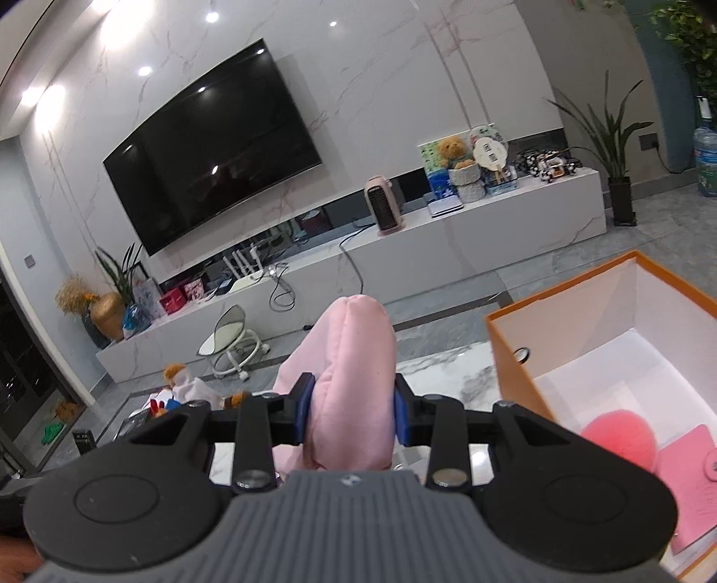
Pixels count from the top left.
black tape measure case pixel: can't see any black tape measure case
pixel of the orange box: (516,359)
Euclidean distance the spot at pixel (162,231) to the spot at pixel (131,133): 0.627 meters
